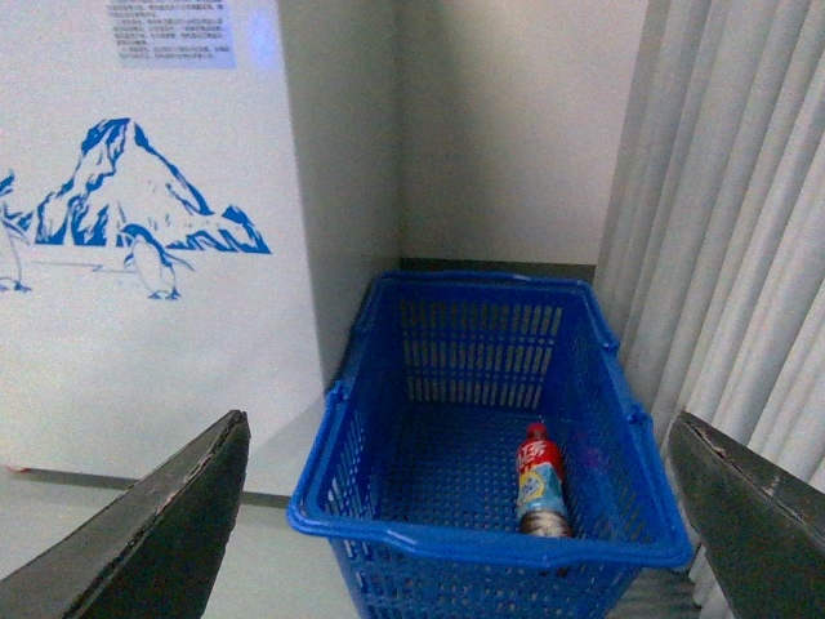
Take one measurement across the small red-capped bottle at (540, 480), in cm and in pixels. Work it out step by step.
True span ≈ 6.3 cm
Endpoints: (519, 483), (564, 478)
Span in the image = sqrt((564 - 519)^2 + (483 - 478)^2) = 45 px
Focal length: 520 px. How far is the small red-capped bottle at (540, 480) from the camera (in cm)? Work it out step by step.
Distance = focal length * true span / span in the image = 520 * 6.3 / 45 = 72.8 cm
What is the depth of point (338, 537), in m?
0.44
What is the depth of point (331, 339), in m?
0.57
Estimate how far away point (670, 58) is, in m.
0.64
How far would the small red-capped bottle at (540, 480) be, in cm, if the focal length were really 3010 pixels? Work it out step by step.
Distance = focal length * true span / span in the image = 3010 * 6.3 / 45 = 421.4 cm
